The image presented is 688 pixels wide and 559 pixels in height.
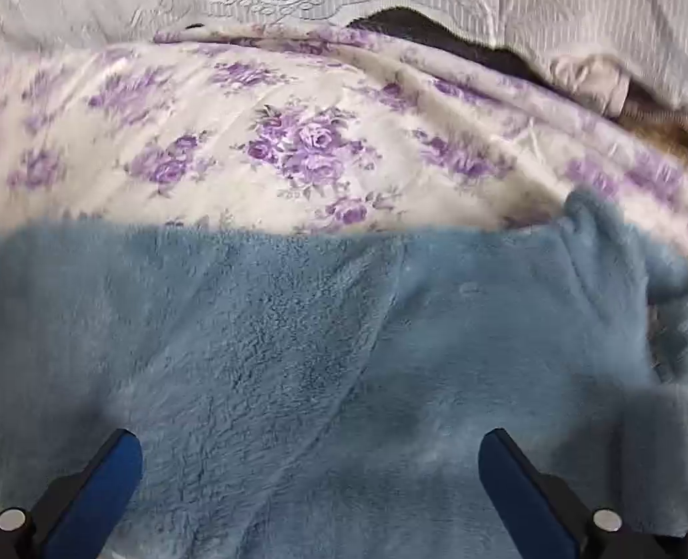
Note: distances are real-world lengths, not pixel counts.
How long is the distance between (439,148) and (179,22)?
361mm

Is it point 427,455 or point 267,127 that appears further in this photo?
point 267,127

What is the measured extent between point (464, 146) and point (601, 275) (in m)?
0.118

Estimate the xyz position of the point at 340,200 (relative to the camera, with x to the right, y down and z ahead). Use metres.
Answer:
(-0.002, -0.041, 0.209)

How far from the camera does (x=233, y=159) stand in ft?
0.694

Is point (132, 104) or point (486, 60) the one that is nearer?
point (132, 104)

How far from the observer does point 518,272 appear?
17.1 cm

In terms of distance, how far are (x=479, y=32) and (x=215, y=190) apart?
12.94 inches

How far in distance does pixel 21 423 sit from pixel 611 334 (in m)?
0.242

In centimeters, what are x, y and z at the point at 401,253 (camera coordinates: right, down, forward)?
(2.4, -1.1, 17.2)

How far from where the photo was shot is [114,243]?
0.505 feet

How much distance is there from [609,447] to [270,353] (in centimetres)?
13.9

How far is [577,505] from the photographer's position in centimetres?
6.7

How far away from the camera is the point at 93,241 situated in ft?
0.499

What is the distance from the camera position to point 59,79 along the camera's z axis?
0.288 metres

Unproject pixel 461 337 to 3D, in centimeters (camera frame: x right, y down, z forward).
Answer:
(4.5, 2.1, 15.0)

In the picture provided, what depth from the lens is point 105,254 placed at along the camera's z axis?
0.149 meters

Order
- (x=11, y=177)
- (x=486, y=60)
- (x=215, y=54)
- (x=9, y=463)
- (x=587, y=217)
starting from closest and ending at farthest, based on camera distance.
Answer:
(x=9, y=463) < (x=587, y=217) < (x=11, y=177) < (x=215, y=54) < (x=486, y=60)

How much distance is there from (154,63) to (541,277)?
0.323 metres

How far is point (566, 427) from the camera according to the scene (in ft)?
0.437

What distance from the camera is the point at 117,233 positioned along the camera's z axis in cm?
15.8

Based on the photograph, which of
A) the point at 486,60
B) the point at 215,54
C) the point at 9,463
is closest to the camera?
the point at 9,463

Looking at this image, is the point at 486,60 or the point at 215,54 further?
the point at 486,60
